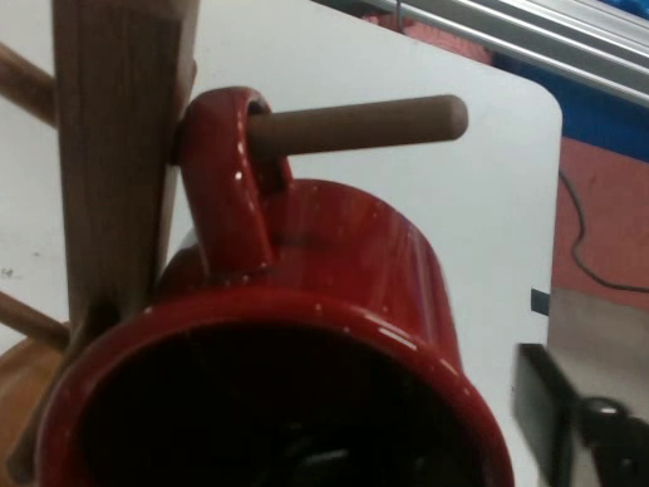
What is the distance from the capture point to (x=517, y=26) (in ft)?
2.55

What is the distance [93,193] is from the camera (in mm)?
172

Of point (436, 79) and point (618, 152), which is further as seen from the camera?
point (618, 152)

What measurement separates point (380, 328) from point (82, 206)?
78 mm

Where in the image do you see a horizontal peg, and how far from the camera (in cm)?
(357, 124), 15.4 cm

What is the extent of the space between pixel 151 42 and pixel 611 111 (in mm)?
872

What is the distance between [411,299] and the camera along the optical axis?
6.25 inches

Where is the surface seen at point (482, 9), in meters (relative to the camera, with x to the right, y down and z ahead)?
(0.160, -0.237, 0.771)

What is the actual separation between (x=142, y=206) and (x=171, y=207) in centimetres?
2.1

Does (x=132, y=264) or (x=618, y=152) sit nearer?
(x=132, y=264)

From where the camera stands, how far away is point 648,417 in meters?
1.15

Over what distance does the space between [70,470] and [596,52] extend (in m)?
0.75

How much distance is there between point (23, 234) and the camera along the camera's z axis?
445 mm

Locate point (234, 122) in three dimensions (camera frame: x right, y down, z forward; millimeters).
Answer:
(-19, -25, 160)

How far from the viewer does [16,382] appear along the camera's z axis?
387 mm

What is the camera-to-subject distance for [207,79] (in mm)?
541

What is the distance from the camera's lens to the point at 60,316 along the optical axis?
0.43 metres
